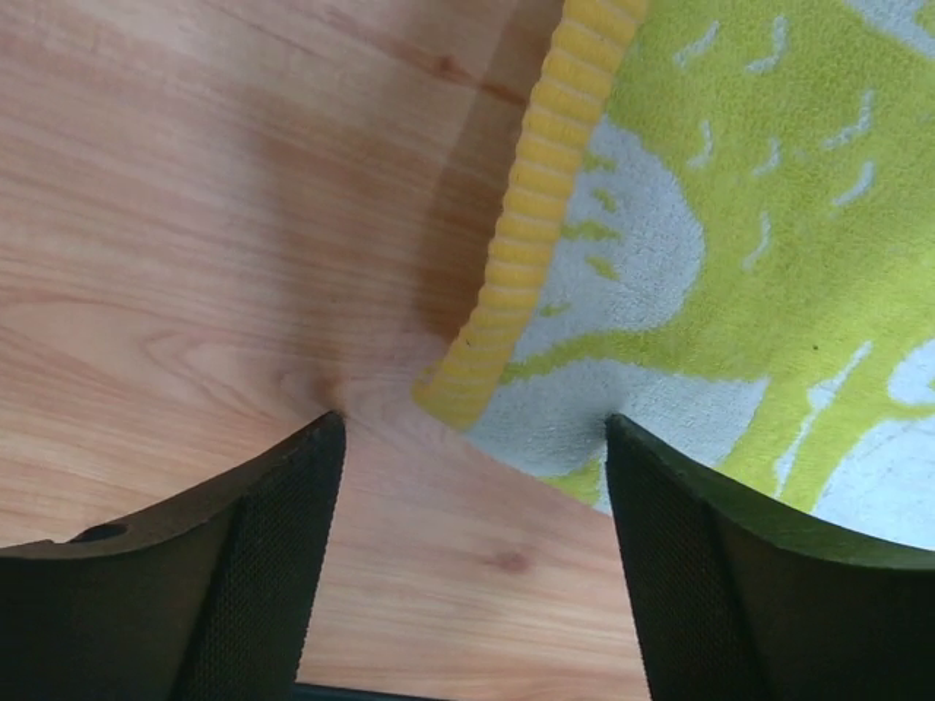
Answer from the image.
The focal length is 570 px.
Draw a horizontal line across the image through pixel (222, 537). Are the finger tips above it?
Yes

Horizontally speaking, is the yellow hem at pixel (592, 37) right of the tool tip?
Yes

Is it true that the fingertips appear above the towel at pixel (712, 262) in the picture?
No

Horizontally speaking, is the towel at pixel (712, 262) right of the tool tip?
Yes

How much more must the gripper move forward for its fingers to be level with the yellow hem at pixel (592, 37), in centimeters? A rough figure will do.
Approx. 2 centimeters

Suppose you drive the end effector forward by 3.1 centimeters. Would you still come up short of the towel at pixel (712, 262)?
No

